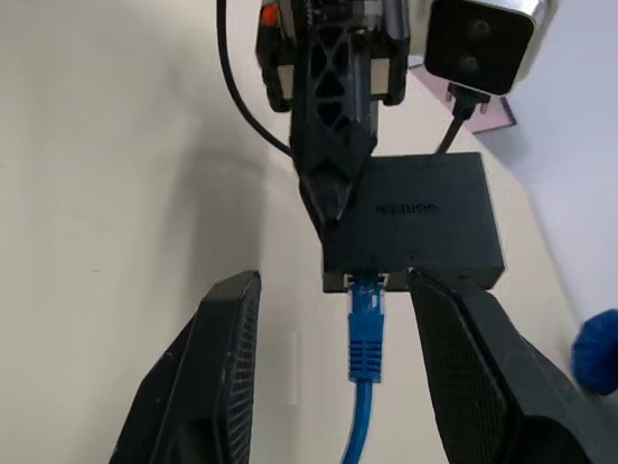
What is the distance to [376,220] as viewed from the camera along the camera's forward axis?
0.144 meters

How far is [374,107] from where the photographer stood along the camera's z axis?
0.655ft

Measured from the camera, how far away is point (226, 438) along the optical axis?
0.061 m

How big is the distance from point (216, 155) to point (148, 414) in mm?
249

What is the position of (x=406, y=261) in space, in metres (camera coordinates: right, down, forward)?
(0.030, 0.009, 0.137)

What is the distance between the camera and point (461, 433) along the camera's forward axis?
2.84 inches

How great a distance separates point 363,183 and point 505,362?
0.093m

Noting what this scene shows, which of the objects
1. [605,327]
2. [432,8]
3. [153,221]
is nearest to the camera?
[432,8]

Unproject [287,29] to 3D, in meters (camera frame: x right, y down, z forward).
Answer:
(-0.008, -0.074, 0.162)

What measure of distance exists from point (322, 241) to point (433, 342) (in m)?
0.062

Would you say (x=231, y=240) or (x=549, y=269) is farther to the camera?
(x=549, y=269)

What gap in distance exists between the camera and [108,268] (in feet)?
0.656

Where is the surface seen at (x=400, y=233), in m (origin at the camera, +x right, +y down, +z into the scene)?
(0.029, 0.001, 0.141)

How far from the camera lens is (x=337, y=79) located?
0.149 m

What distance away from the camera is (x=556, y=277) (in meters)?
0.725

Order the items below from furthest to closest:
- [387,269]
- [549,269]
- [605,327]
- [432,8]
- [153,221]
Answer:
[549,269] → [605,327] → [153,221] → [432,8] → [387,269]

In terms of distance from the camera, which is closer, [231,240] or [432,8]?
[432,8]

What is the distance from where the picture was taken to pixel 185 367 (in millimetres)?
65

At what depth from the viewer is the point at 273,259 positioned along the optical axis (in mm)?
283

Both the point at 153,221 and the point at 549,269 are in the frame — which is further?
the point at 549,269

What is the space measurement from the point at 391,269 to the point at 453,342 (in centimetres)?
6.1

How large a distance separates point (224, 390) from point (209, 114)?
0.905 ft
